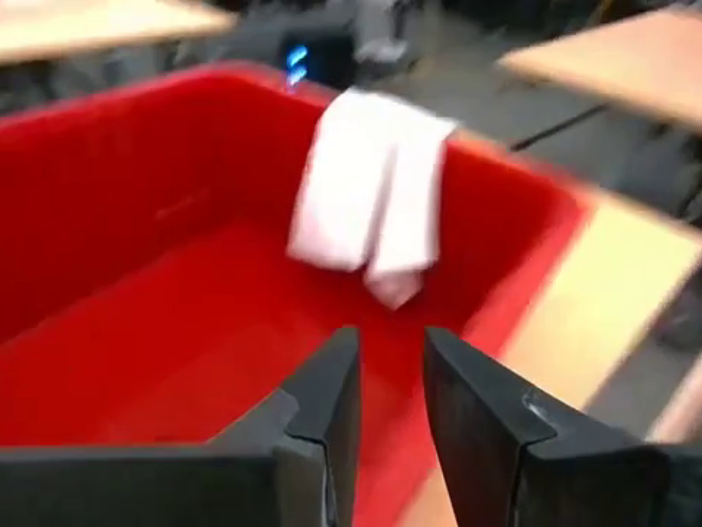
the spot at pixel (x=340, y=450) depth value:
6.8 cm
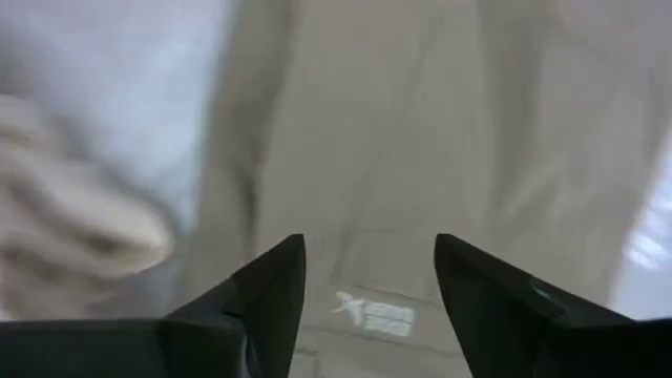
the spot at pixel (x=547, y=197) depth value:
22.4 cm
